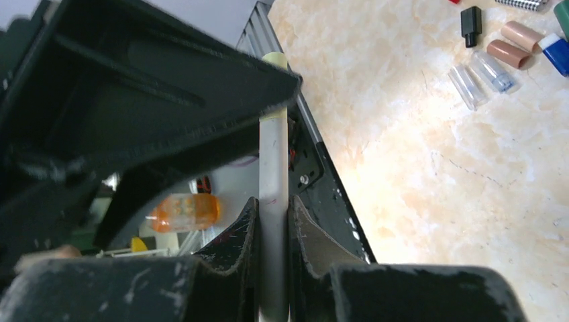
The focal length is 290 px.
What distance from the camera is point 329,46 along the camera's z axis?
0.423 m

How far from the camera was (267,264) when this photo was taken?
113 millimetres

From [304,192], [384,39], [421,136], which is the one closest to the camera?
[421,136]

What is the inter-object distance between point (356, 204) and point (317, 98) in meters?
0.171

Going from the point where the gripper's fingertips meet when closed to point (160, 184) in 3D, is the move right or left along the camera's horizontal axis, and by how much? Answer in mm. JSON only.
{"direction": "left", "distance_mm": 62}

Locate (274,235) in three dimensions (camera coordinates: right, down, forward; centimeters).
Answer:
(-0.4, 2.9, 11.6)

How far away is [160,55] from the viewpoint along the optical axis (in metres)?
0.106

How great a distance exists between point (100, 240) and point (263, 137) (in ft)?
0.341

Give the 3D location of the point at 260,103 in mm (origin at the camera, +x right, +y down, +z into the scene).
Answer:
(-9, -22, 108)

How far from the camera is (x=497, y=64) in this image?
24.3cm

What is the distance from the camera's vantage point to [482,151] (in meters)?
0.255

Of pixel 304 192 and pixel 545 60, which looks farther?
pixel 304 192

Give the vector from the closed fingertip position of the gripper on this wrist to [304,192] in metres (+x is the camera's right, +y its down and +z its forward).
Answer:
(0.035, 0.025, 0.308)

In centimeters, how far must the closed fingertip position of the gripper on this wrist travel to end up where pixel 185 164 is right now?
5.4

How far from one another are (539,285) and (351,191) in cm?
20.4

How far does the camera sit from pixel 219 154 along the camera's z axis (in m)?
0.157

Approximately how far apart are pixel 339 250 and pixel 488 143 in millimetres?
238

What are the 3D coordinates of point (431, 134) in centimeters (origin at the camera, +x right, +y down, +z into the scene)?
(15.0, -2.9, 29.5)

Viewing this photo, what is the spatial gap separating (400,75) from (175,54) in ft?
0.928

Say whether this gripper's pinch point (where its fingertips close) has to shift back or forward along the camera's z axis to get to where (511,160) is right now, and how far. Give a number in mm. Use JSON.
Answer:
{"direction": "forward", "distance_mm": 88}

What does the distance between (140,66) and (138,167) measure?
2.72 inches

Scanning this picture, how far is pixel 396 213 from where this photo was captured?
32.8 cm

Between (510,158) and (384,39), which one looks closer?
(510,158)

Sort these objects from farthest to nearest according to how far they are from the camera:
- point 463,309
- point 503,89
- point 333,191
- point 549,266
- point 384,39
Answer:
point 333,191, point 384,39, point 503,89, point 549,266, point 463,309

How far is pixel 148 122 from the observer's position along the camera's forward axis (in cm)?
10.2

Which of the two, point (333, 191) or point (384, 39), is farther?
point (333, 191)

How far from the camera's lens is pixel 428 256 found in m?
0.296
